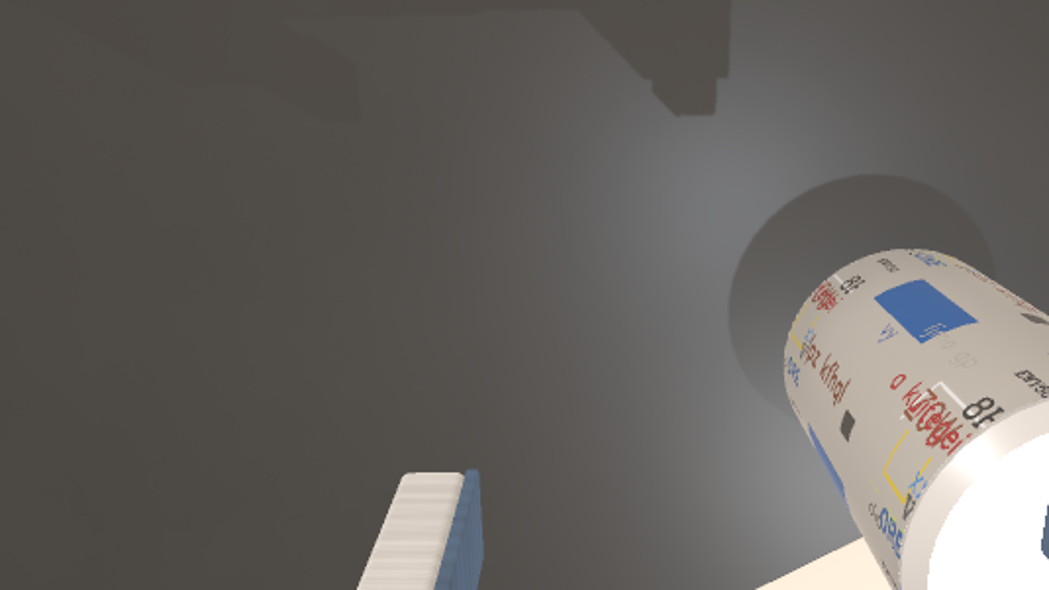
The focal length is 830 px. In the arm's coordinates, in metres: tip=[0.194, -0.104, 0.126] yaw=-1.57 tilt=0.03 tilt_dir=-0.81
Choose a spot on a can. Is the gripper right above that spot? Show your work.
Can: pixel (975, 455)
Where the gripper would land: (655, 220)
Offset right in the picture ~ 0.053 m
Offset up in the picture ~ -0.022 m
Picture right, in the arm's axes = (cos(yaw), sin(yaw)) = (cos(-1.57), sin(-1.57)) = (0.001, -1.000)
Picture up, in the arm's axes = (-sin(yaw), cos(yaw)) = (1.000, 0.001)
Move = offset right * picture right + offset up * picture up = 0.053 * (0.001, -1.000) + (-0.022) * (1.000, 0.001) = (-0.022, -0.053) m
Goal = tip + move = (0.194, -0.104) + (-0.022, -0.053) = (0.172, -0.157) m
Distance to move = sqrt((-0.022)**2 + (-0.053)**2) = 0.057 m
Lined up (within 0.02 m)? 0.057 >= 0.02, so no
